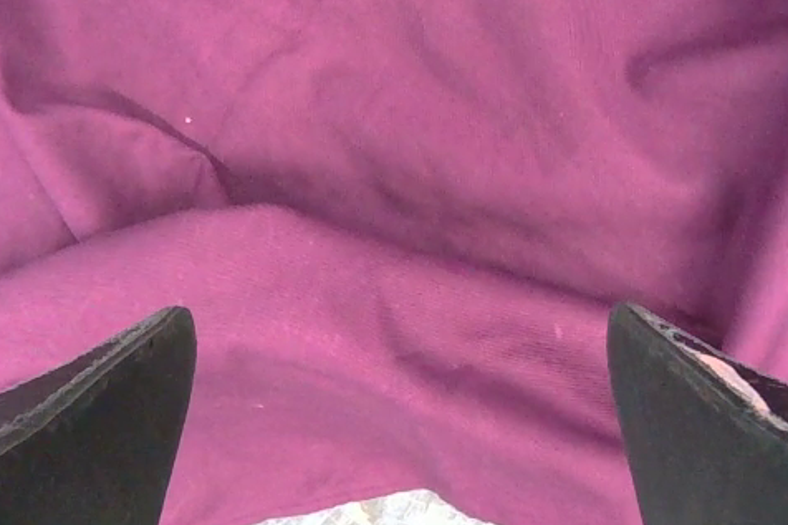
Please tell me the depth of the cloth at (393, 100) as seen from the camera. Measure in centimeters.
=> 28.4cm.
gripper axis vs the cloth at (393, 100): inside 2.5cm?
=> No.
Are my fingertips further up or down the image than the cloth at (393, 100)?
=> Down.
